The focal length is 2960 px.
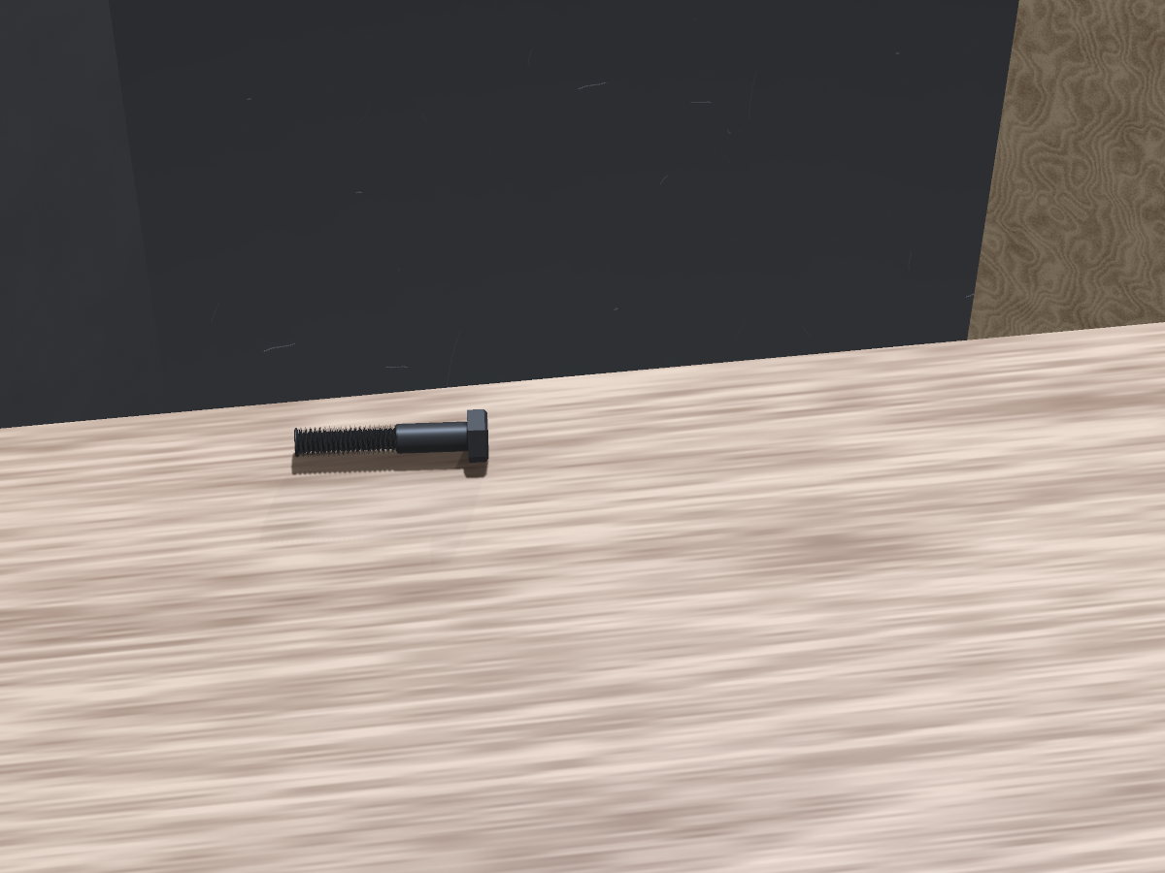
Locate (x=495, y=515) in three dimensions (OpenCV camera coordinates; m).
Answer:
(-0.014, 0.013, 0.471)

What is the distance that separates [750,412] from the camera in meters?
0.486

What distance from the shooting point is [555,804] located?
434 millimetres

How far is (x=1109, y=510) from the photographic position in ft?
1.550

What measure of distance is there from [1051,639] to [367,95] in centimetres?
210.8

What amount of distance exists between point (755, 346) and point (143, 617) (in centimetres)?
188.7

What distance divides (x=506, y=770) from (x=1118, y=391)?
12.6 centimetres

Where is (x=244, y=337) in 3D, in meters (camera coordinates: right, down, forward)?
(-0.267, -0.078, 2.332)

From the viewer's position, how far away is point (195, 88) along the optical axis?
252.6 cm

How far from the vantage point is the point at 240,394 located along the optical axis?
2.292 m

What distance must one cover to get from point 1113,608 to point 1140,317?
718mm

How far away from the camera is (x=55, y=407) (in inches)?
49.62

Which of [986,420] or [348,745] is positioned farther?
[986,420]

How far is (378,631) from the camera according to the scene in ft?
1.493

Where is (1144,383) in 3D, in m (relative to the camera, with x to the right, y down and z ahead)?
(0.093, -0.009, 0.491)

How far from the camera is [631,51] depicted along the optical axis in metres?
2.563

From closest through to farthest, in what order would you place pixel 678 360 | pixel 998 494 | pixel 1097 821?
pixel 1097 821 → pixel 998 494 → pixel 678 360

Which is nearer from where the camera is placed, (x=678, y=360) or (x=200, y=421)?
(x=200, y=421)

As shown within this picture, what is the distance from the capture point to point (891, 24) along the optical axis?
258.9 centimetres

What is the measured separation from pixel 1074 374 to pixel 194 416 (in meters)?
0.146

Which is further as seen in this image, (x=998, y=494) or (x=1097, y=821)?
(x=998, y=494)

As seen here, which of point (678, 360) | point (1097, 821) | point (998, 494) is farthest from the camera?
point (678, 360)

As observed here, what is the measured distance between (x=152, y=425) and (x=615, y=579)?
0.269 feet
